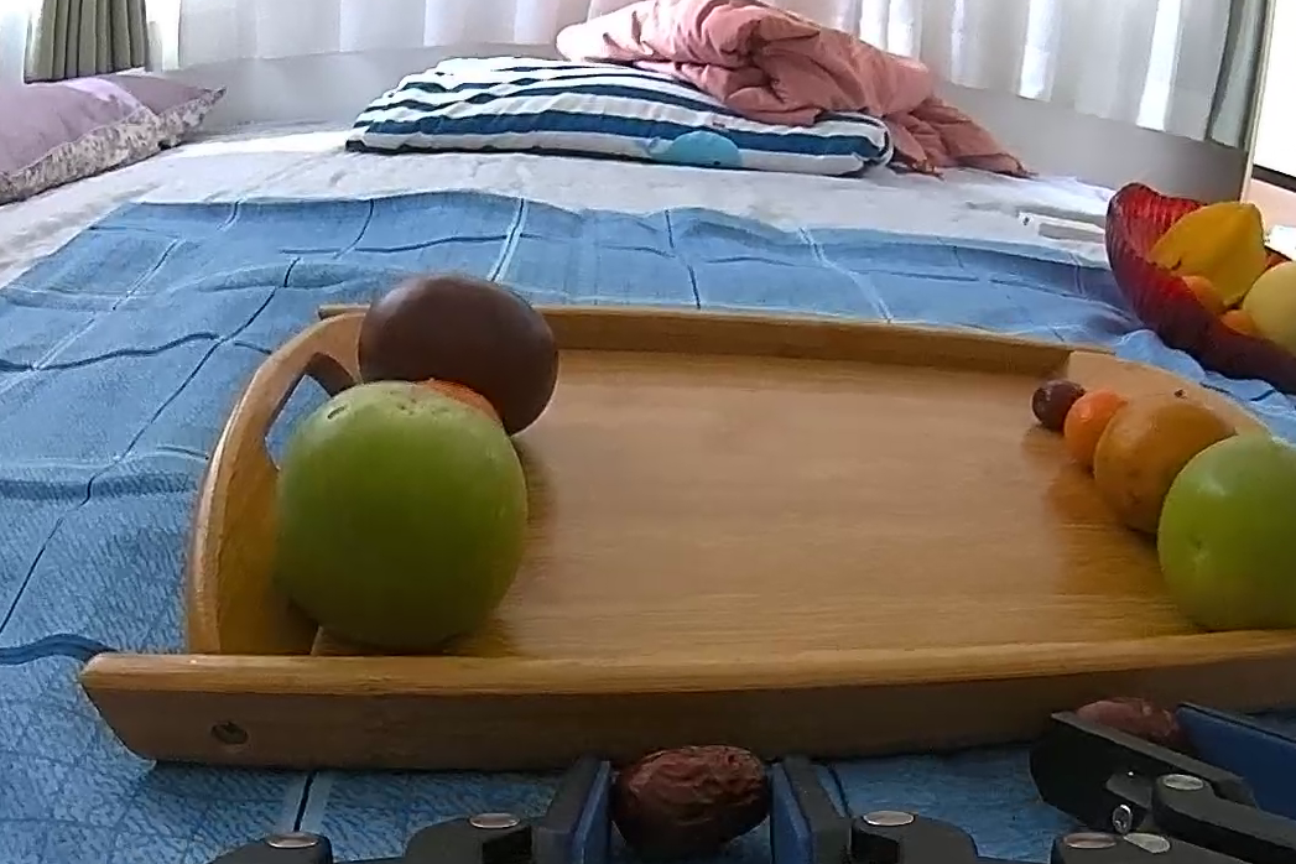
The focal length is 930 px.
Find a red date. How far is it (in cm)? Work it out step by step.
Position in the image: (690, 817)
Edge pixels: (683, 748), (697, 856)
Apparent span = sqrt((697 - 683)^2 + (856 - 748)^2) = 109 px
Physical span: about 1.9 cm
Depth = focal length * physical span / apparent span = 930 * 1.9 / 109 = 16.2 cm
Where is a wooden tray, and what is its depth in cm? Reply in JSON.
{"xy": [776, 520], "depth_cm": 27.6}
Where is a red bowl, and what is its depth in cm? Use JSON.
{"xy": [1172, 297], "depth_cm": 54.0}
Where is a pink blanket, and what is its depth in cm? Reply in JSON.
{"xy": [776, 68], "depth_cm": 108.1}
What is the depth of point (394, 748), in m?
0.174
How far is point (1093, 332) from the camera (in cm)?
53.8
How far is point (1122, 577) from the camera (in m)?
0.267
